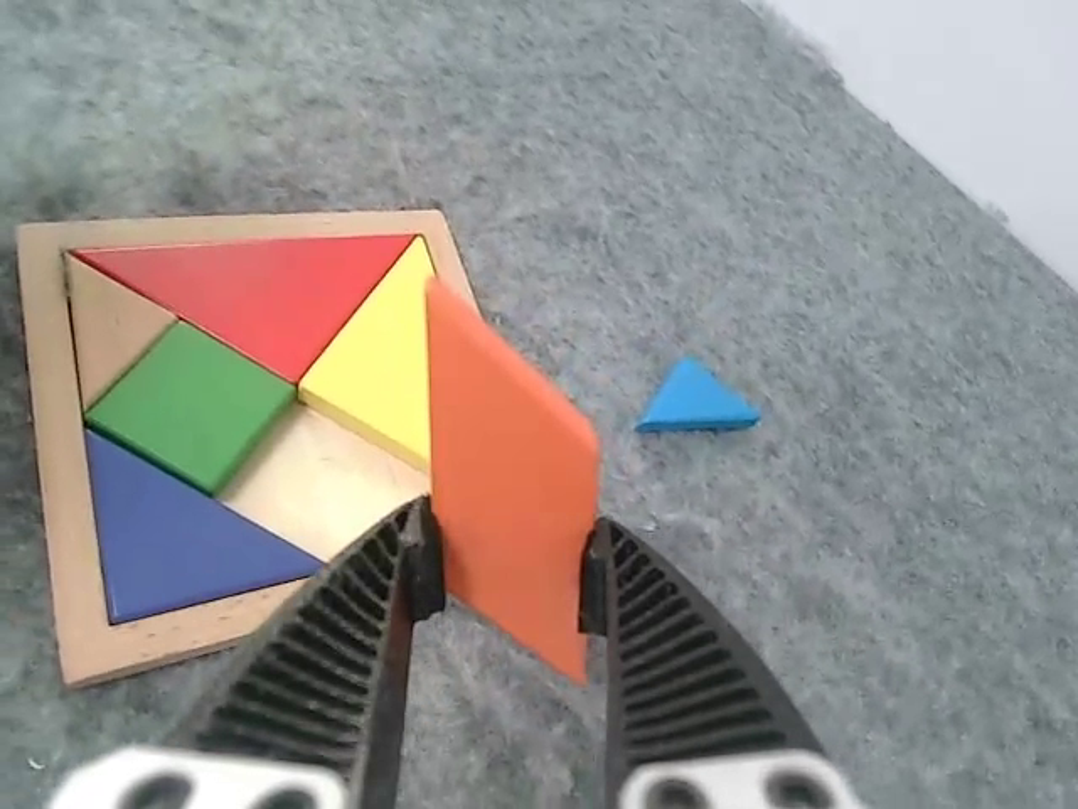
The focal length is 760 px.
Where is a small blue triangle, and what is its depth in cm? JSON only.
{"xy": [694, 400], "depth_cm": 25.5}
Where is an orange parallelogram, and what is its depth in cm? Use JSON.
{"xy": [507, 494], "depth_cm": 12.9}
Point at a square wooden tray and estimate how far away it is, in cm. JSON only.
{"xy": [44, 454], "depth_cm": 18.9}
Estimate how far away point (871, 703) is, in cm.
22.7
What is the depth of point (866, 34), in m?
0.409
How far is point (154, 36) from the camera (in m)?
0.274
